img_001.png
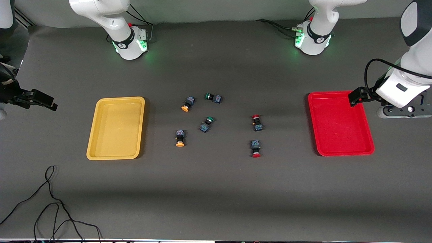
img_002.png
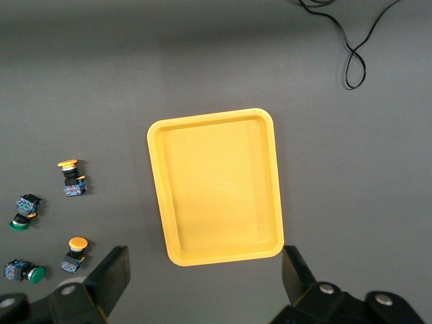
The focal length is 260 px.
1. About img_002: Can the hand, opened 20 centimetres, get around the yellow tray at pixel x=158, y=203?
no
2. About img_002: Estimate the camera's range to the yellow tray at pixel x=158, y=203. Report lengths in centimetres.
57.6 centimetres
